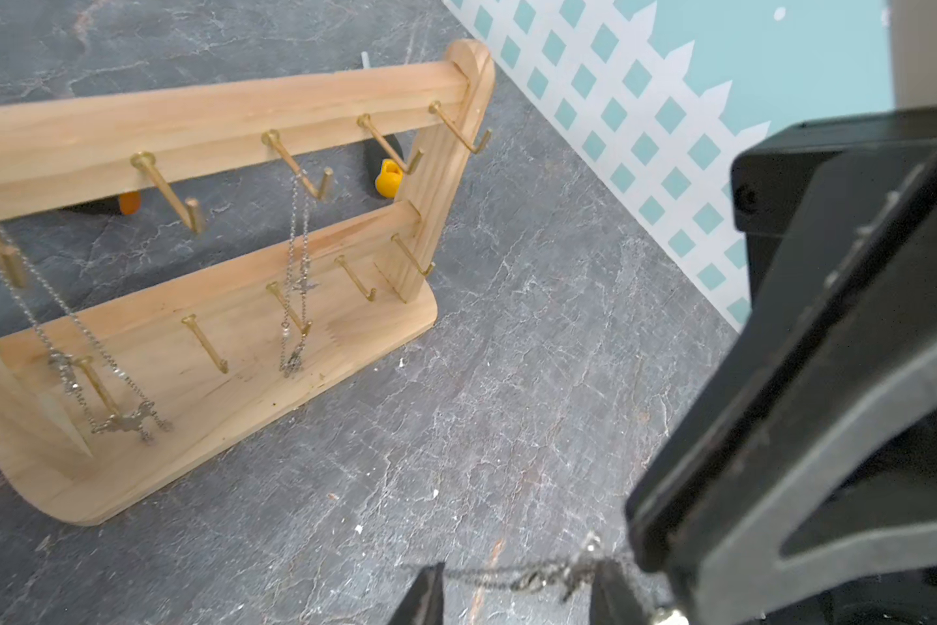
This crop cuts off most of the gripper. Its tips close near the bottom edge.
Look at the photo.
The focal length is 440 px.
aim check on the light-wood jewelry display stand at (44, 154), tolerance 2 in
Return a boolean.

False

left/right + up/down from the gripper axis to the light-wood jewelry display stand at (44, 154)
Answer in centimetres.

It's 12.7 cm to the left and 7.8 cm up.

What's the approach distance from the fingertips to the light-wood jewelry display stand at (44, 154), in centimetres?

About 6.5 cm along the axis.

